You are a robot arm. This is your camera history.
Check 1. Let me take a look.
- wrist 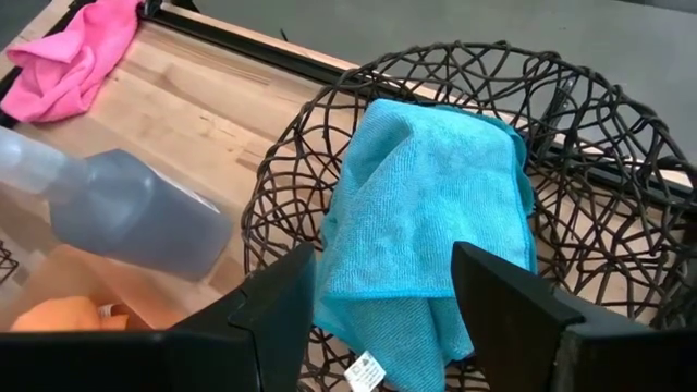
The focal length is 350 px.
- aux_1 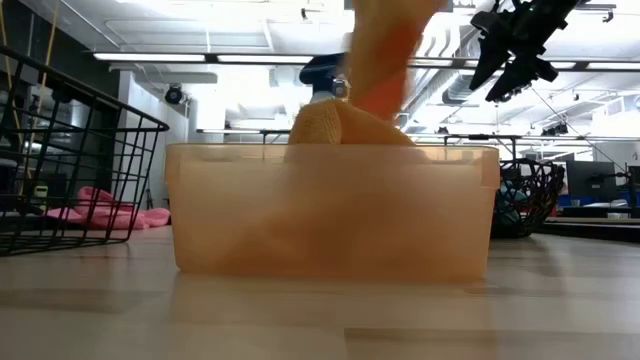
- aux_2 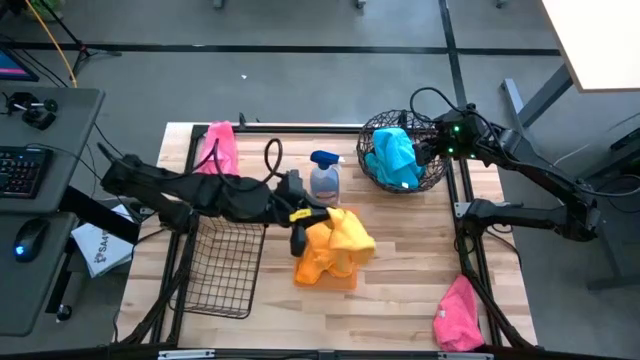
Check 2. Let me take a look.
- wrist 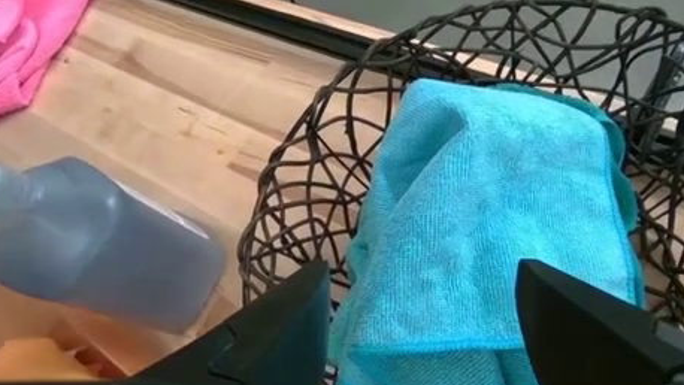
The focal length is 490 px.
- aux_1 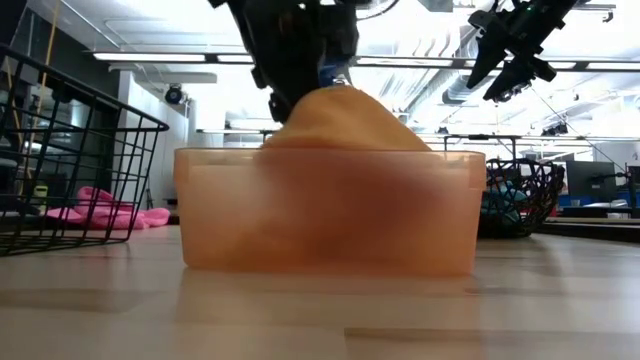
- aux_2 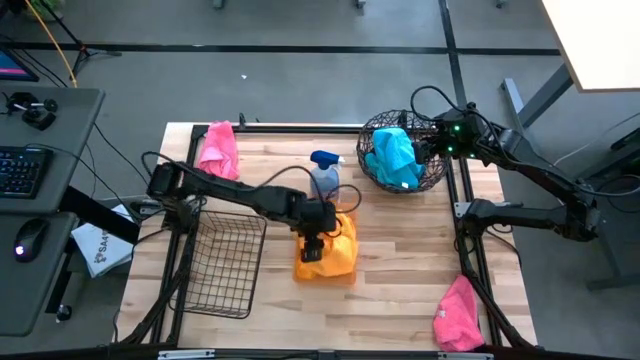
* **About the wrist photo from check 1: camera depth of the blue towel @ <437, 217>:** 24 cm
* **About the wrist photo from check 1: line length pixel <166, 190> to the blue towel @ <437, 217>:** 24 cm
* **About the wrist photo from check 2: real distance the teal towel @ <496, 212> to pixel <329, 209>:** 15 cm
